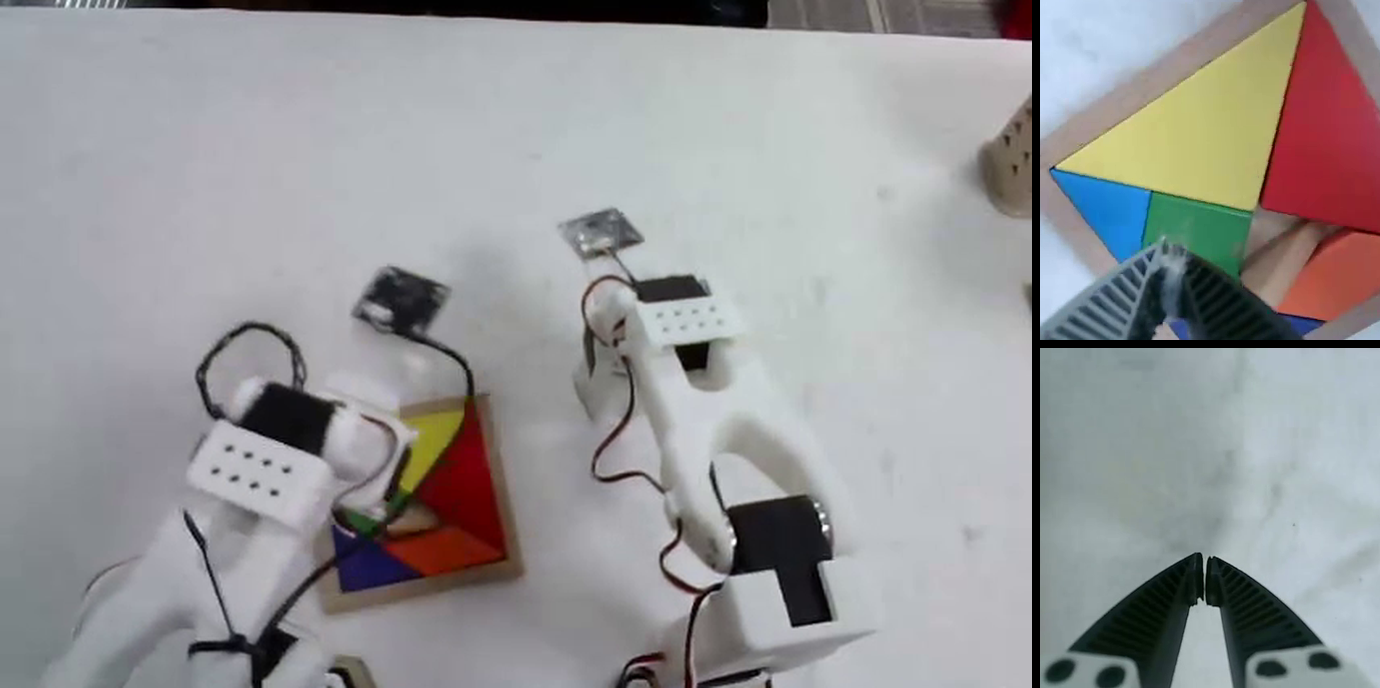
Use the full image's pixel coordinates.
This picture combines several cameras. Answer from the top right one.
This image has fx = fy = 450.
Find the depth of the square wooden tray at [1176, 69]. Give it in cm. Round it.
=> 15 cm
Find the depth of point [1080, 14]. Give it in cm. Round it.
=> 15 cm
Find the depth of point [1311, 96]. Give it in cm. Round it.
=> 15 cm
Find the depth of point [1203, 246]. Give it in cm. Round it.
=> 16 cm
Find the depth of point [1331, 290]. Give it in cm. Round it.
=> 16 cm
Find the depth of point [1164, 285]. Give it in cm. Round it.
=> 11 cm
